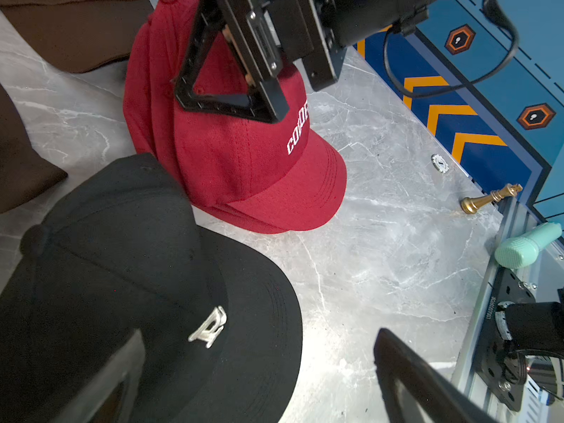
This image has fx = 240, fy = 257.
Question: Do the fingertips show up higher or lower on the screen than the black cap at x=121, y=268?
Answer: In the photo, the fingertips appear lower than the black cap at x=121, y=268.

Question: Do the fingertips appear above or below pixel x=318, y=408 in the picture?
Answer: In the picture, the fingertips are above pixel x=318, y=408.

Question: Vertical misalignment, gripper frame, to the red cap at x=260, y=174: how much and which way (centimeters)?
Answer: About 1.5 centimeters up.

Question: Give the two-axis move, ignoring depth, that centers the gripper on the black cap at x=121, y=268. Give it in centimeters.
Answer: 7.5 centimeters to the left and 0.4 centimeters up in the gripper's frame.

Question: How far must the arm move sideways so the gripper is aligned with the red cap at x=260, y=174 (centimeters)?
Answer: About 0.1 centimeters to the left, I think.

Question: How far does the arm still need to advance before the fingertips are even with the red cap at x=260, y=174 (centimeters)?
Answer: 14.7 centimeters from the fingertips.

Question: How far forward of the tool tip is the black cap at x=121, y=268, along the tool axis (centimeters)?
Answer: 3.8 centimeters along the approach axis.

